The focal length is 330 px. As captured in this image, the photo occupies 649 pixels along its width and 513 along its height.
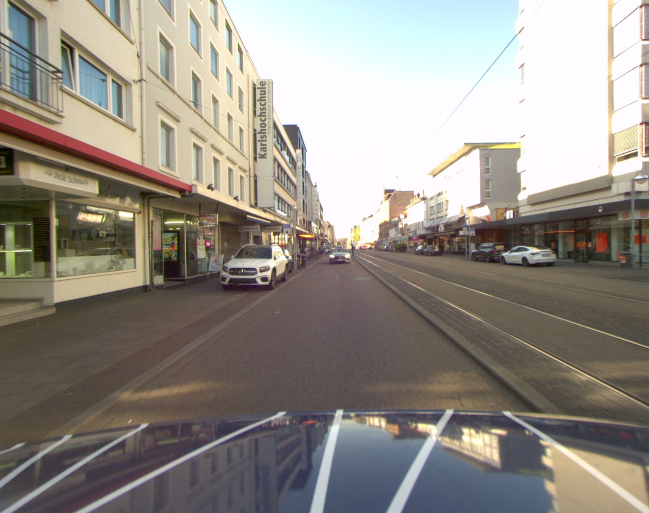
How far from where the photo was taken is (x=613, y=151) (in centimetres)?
1870

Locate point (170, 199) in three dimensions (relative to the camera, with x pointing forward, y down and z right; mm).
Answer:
(10392, -1779, -4784)

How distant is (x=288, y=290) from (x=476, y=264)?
18969 mm

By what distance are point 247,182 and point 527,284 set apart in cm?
1869

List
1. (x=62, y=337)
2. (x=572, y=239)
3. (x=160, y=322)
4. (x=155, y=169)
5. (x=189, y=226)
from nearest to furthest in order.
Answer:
(x=62, y=337) → (x=160, y=322) → (x=155, y=169) → (x=189, y=226) → (x=572, y=239)

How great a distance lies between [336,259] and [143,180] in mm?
20541

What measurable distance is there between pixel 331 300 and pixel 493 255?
69.1 feet

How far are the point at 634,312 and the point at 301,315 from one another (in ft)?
24.6

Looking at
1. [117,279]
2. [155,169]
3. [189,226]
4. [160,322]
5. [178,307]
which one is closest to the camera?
[160,322]

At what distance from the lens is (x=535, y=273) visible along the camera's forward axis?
56.4 ft

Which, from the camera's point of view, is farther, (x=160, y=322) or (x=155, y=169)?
(x=155, y=169)

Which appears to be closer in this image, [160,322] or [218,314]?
[160,322]

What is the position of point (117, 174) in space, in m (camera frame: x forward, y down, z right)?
(7.76, -1.91, -4.80)

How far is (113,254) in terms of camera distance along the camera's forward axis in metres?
11.1

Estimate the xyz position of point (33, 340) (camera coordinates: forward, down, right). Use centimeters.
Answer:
(623, 152, -527)

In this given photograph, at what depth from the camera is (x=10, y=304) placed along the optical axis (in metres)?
7.81

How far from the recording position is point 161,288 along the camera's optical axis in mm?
12375

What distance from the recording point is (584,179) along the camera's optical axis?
20.8 meters

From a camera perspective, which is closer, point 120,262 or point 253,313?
point 253,313

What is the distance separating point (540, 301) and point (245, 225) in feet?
54.2

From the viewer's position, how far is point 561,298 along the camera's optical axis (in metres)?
8.77

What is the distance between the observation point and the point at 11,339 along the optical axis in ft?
20.7

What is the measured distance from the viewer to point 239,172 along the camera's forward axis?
71.0 ft
